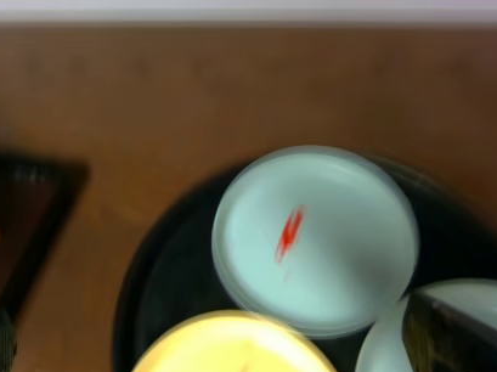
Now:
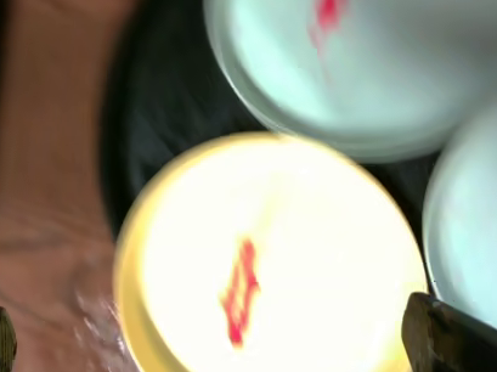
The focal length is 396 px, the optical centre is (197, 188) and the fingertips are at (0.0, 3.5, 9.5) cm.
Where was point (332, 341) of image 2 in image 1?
out of view
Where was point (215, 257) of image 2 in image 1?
out of view
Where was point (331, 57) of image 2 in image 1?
[287, 268]
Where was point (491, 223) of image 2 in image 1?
out of view
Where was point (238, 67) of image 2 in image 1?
[226, 268]
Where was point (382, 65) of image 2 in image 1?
[320, 275]
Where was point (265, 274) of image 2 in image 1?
out of view
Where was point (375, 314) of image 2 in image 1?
out of view
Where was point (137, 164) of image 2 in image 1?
[143, 330]
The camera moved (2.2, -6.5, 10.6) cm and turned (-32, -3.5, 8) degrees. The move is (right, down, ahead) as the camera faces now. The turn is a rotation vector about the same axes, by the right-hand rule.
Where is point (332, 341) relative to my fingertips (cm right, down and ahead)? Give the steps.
Match in image 1: out of view, so can't triangulate
Estimated depth ~ 25.1 cm
Right of the camera ~ 8.7 cm
Down from the camera ~ 9.8 cm
From the fingertips = (right, down, depth) - fingertips = (8.7, 9.8, 25.1) - (0.0, 3.5, 9.5) = (8.7, 6.3, 15.6) cm
Is that point where the fingertips would close? no
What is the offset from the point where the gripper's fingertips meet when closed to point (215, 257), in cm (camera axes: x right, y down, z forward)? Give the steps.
Match in image 1: out of view, so can't triangulate
Estimated depth ~ 26.9 cm
Right of the camera = (x - centre x) * depth / focal length = (215 - 197) * 26.9 / 396 = 1.2 cm
Down from the camera = (y - centre y) * depth / focal length = (257 - 188) * 26.9 / 396 = 4.7 cm
From the fingertips = (right, down, depth) - fingertips = (1.2, 4.7, 26.9) - (0.0, 3.5, 9.5) = (1.2, 1.2, 17.4) cm
Is that point where the fingertips would close? no
